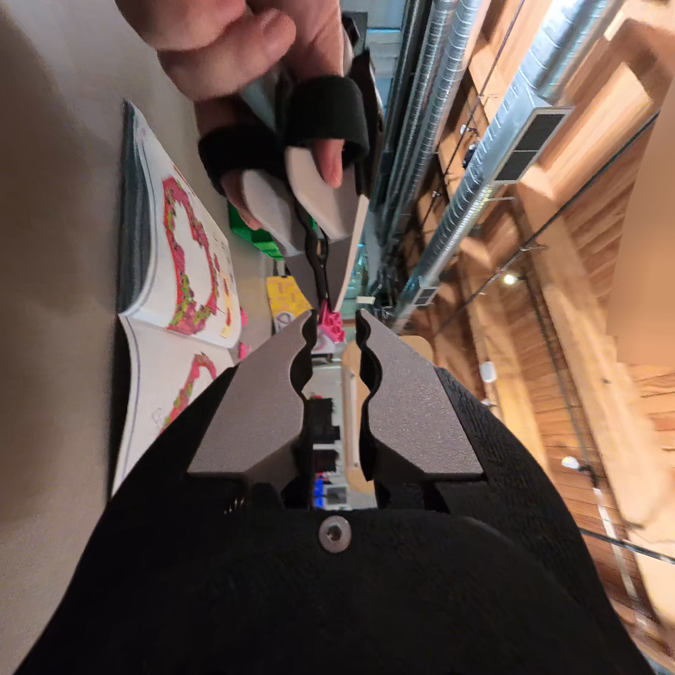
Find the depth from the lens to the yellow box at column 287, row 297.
23.0 inches.
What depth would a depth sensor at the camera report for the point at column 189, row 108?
9.7 inches.
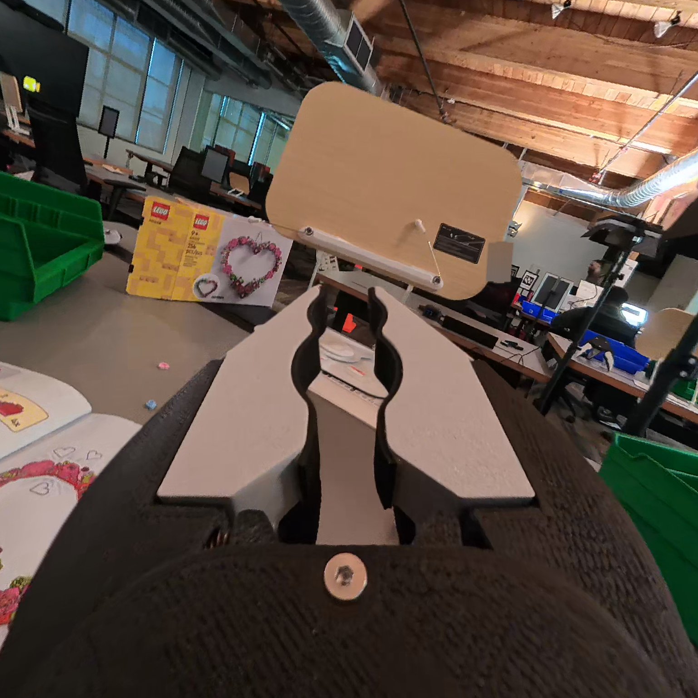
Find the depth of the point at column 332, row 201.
20.0 inches.
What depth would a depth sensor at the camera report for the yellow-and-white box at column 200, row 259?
21.1 inches.
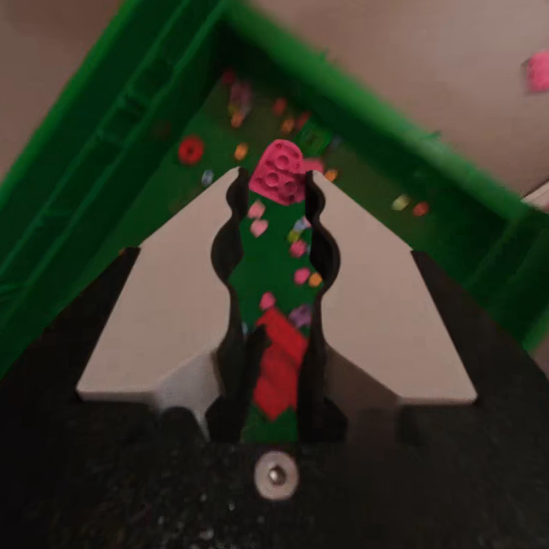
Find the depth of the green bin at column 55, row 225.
7.7 inches.
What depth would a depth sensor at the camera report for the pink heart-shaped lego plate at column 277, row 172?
5.7 inches.
